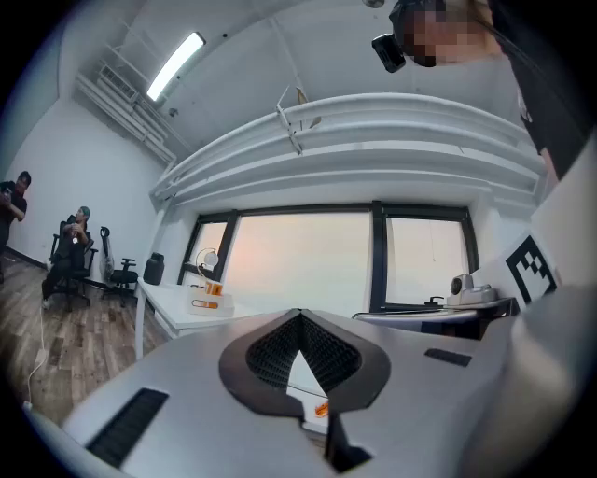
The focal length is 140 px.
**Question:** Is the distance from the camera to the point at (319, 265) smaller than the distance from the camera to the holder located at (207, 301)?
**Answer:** No

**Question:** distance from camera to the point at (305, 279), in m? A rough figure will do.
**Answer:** ~1.22m

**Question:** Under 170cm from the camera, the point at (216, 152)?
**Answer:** Yes

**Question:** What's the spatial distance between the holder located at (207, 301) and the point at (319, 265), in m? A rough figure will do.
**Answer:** ~0.89m

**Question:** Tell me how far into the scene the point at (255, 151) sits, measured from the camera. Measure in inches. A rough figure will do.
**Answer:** ~43in

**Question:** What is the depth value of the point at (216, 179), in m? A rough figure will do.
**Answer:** ~1.54m

